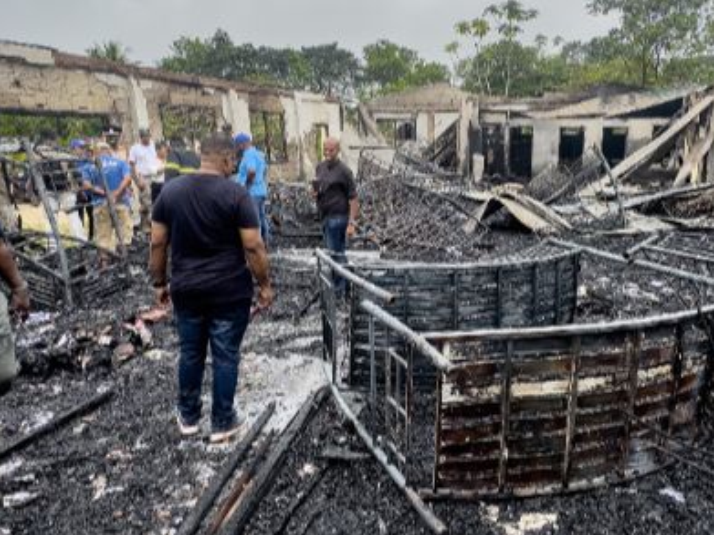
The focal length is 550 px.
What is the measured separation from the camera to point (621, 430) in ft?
9.21

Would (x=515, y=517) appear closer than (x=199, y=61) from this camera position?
Yes

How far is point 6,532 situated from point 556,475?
9.59ft

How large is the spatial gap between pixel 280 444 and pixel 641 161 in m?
13.5

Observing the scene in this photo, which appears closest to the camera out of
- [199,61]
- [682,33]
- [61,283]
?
[61,283]

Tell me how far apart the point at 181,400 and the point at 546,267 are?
117 inches

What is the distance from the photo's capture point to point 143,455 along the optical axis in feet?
12.0

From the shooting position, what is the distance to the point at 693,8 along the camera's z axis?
29698 millimetres

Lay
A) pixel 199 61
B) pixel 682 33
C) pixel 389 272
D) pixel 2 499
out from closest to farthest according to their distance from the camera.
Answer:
pixel 2 499 < pixel 389 272 < pixel 682 33 < pixel 199 61

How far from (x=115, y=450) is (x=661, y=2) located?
34891 millimetres

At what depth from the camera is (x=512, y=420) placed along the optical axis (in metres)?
2.75

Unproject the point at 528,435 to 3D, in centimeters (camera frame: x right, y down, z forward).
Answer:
(92, 90, 277)

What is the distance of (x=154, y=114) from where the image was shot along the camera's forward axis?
42.8 ft

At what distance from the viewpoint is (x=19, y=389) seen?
15.8 ft

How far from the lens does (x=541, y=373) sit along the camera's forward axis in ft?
8.77

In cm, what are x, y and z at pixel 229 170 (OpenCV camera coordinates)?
(-78, -60, 361)

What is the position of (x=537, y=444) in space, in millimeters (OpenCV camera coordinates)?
(973, 949, 2775)

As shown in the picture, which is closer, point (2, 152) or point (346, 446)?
point (346, 446)

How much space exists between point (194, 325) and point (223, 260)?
1.57 ft

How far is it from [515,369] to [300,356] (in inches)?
112

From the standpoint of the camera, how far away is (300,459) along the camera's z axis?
345cm

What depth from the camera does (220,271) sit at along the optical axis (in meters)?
3.41

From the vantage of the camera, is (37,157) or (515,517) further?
(37,157)
